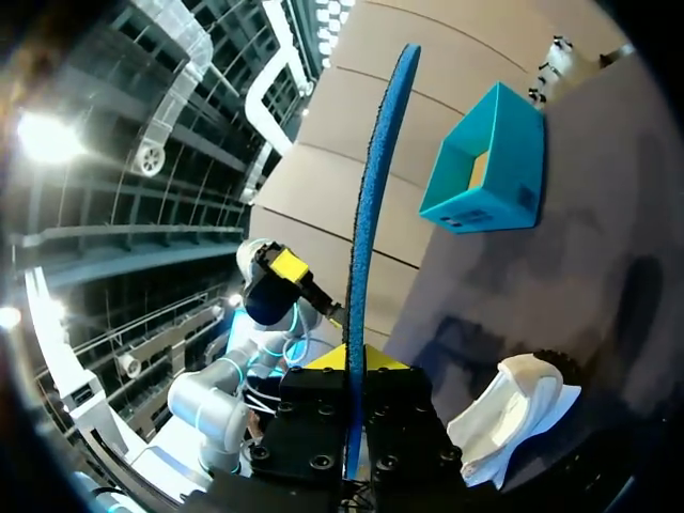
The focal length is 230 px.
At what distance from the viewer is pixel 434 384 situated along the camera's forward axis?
456 mm

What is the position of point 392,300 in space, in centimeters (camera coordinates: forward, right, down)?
(180.8, 29.2, 31.0)

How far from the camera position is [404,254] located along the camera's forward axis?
1677 millimetres

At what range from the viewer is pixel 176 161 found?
309.0cm

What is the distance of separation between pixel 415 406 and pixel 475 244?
0.56 metres

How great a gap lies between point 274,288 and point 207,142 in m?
5.12

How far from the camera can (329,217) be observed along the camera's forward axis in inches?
64.90

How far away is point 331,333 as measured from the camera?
81.26 inches

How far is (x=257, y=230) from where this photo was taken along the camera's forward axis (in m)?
1.69

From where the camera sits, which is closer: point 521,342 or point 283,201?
point 521,342

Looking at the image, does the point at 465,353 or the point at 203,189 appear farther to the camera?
the point at 203,189

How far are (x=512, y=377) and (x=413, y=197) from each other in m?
1.82

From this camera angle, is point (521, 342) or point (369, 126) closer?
point (521, 342)

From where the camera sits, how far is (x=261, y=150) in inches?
201.62

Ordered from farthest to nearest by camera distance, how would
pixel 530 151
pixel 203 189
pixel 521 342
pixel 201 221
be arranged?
pixel 201 221 → pixel 203 189 → pixel 530 151 → pixel 521 342

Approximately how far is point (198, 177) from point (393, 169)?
185.52 inches

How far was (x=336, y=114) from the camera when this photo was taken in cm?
162.6

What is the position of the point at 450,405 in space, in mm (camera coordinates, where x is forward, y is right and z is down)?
(358, 188, 287)

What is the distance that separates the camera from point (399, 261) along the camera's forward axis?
5.445 feet

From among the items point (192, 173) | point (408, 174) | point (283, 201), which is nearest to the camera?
point (283, 201)

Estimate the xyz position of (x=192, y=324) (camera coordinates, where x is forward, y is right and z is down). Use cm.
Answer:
(497.0, -465.4, 174.3)

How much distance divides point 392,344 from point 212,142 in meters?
5.33

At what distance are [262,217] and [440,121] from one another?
5.512ft
